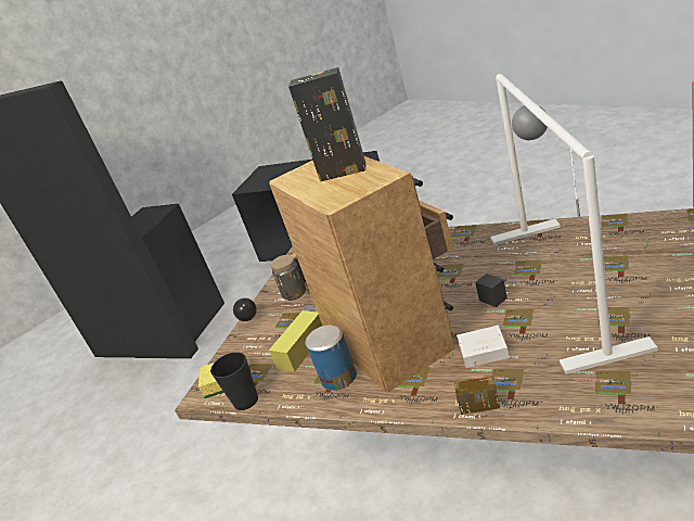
Input: How far would I have to move to get from the box seen at (x=483, y=346) to the block seen at (x=294, y=342) in a straight line? (in m)
Output: 0.39 metres
Input: Calculate the distance from the ball seen at (x=244, y=309) to the spot at pixel (x=408, y=301). (in m)
Output: 0.51 metres
Input: Could you estimate how far the ball seen at (x=244, y=309) is from the camera? (in m)
Output: 1.51 metres
Input: Is the spot at pixel (x=310, y=424) farther from the camera than the spot at pixel (x=552, y=488)? Write 1 for yes and 0 for no.
Output: 0
